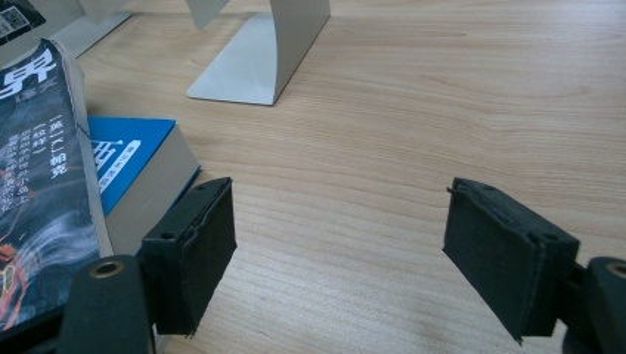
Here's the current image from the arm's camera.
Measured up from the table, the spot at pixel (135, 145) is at 1.7 inches.
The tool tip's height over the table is 2.1 inches.
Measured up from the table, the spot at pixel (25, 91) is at 2.0 inches.
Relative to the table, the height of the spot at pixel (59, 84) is 2.1 inches.
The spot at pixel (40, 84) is 2.0 inches above the table.
